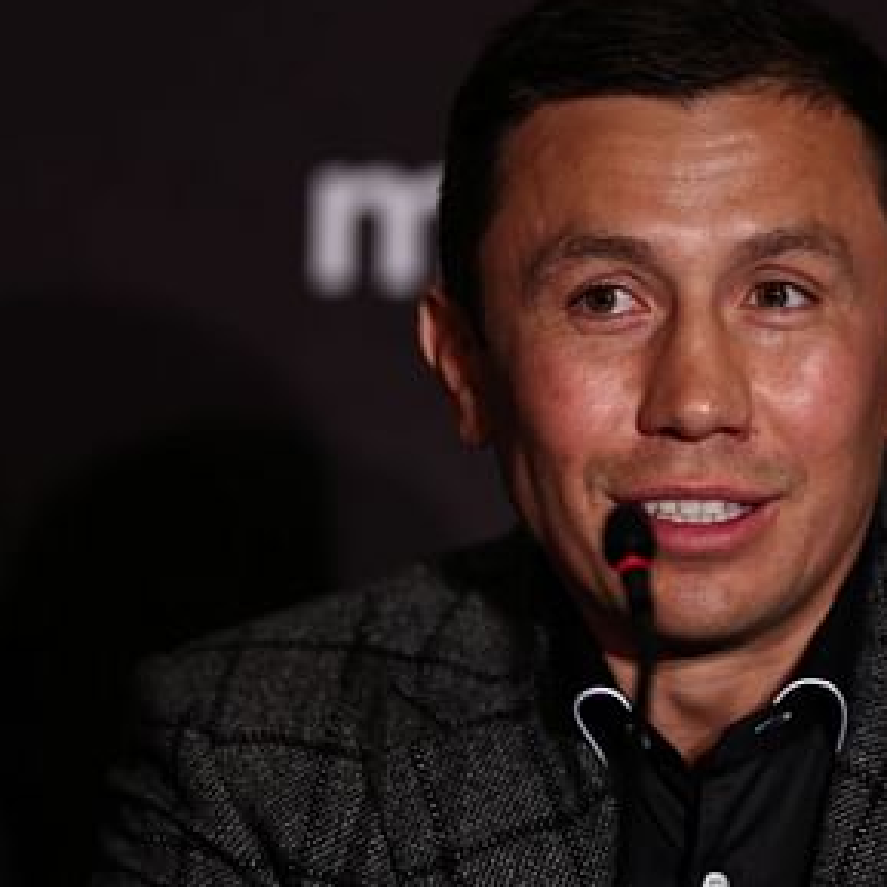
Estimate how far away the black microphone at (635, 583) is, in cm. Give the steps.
Edges: (632, 503), (637, 747)
Physical size across the line of sight ≈ 8.2 cm
Size in the image = √((637 - 632)² + (747 - 503)²) = 244 px
Focal length ≈ 9080 px
Distance from the camera = focal length · physical size / size in the image = 9080 · 8.2 / 244 = 305.1 cm
